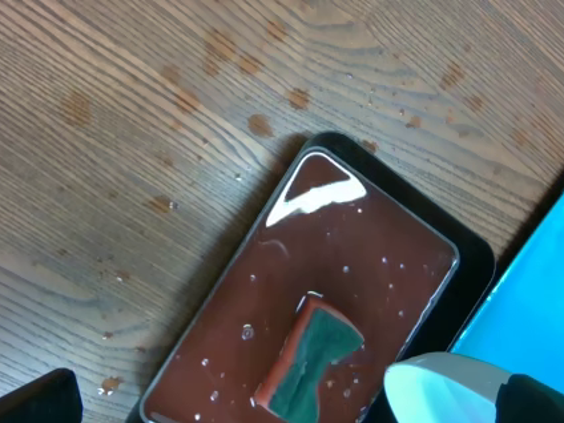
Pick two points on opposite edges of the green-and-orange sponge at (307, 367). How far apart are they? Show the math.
True span ≈ 9.8 cm
Opposite edges: (279, 418), (338, 311)
Span in pixels = √((338 − 279)² + (418 − 311)²) = 122 px
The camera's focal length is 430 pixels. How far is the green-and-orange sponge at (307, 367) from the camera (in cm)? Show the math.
Distance from the camera = focal length × true span / span in pixels = 430 × 9.8 / 122 = 34.5 cm
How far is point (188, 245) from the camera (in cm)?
32.7
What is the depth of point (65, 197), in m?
0.304
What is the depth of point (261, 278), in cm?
33.9
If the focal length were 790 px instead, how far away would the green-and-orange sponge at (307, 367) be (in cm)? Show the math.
Distance from the camera = focal length × true span / span in pixels = 790 × 9.8 / 122 = 63.5 cm
